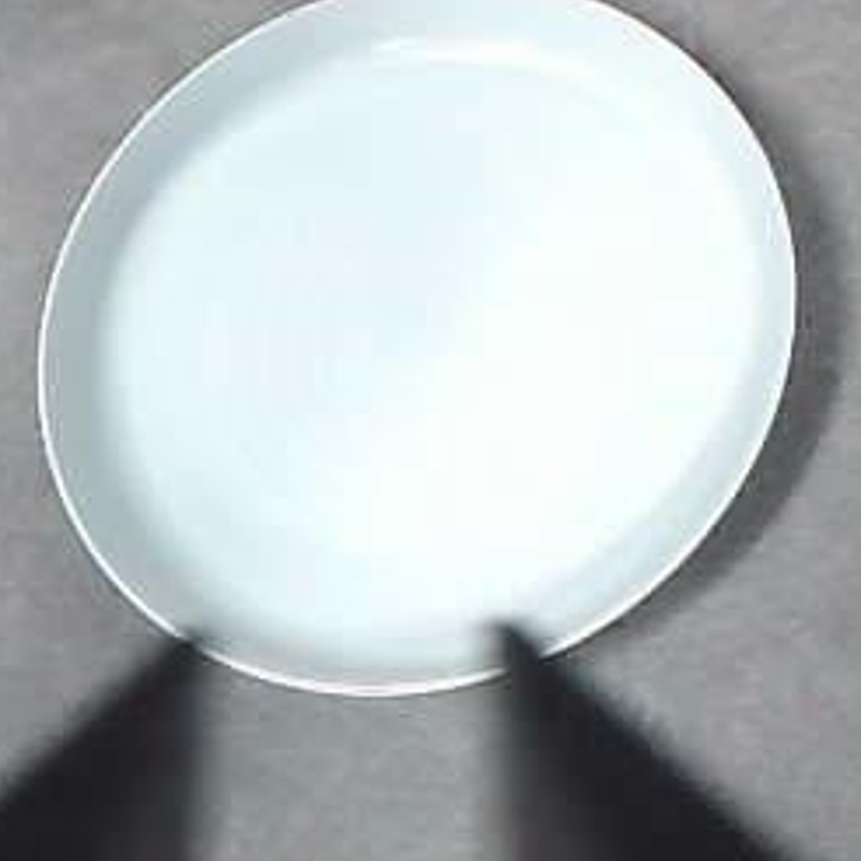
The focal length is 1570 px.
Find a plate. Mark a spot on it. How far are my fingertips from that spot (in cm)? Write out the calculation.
Where the fingertips would meet: pixel (355, 675), depth ≈ 12.3 cm
Plate: pixel (421, 316), depth ≈ 38.8 cm
Ahead = object depth - fingertip depth = 38.8 - 12.3 = 26.5 cm
Right of the fingertips ≈ 1.8 cm
Down from the fingertips ≈ -2.5 cm
Distance = √(ahead² + right² + down²) = √(26.5² + 1.8² + (-2.5)²) = 26.7 cm
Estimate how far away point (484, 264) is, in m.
0.388
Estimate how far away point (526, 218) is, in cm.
39.0
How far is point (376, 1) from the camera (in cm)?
41.6
